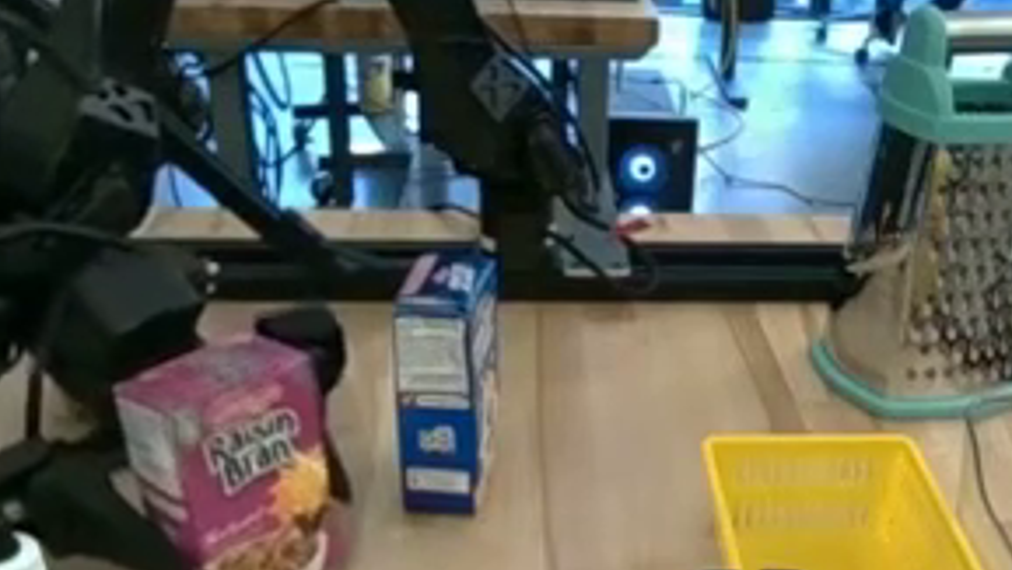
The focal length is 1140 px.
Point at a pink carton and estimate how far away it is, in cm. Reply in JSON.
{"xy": [218, 410], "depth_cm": 48.4}
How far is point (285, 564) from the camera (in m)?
0.541
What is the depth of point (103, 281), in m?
0.508
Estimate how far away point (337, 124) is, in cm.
294.9
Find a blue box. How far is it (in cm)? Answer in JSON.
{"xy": [449, 291], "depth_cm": 57.5}
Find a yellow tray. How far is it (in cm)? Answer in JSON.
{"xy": [831, 508], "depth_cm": 60.4}
